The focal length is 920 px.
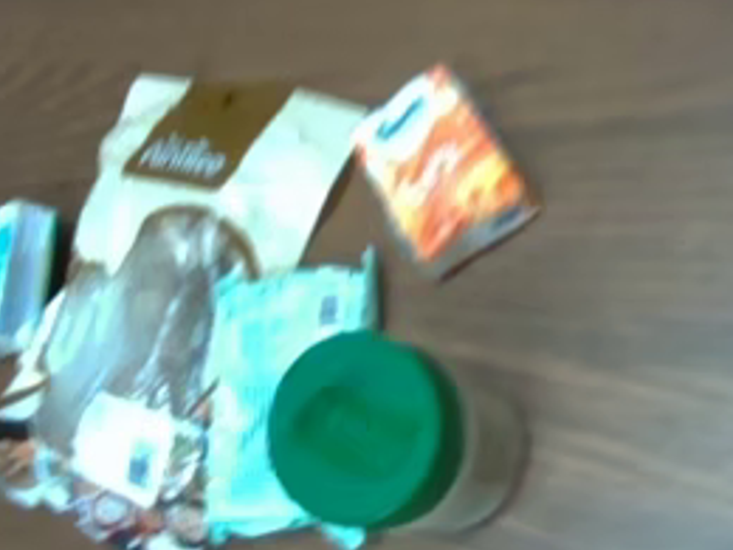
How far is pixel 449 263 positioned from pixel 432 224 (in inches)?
0.80

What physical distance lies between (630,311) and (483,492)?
9.2 centimetres

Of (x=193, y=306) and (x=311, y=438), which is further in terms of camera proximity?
(x=193, y=306)

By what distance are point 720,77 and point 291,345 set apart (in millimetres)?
207

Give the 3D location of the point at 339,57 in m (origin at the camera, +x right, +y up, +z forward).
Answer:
(-0.012, 0.104, 0.455)

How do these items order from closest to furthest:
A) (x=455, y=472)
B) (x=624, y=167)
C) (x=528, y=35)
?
(x=455, y=472) → (x=624, y=167) → (x=528, y=35)

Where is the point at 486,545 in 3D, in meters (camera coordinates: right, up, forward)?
(0.048, -0.108, 0.354)

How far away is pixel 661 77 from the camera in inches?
14.60

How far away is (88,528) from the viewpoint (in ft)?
1.370

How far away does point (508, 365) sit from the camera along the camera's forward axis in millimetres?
370

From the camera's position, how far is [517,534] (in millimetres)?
350

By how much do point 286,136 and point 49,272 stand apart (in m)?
0.151

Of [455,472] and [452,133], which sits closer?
[455,472]

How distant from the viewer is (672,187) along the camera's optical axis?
356 millimetres

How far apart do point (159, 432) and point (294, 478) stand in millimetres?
121

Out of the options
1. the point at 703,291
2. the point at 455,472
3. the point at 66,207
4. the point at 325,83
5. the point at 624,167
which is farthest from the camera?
the point at 66,207

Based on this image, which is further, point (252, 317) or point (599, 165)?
point (252, 317)

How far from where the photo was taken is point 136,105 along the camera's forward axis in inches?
20.04

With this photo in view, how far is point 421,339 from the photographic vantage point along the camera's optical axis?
393mm

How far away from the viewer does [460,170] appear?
372mm

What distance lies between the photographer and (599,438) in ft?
1.128

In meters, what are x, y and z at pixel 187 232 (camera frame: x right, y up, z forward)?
(-0.081, 0.019, 0.431)

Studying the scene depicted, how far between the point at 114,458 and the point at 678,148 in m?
0.276
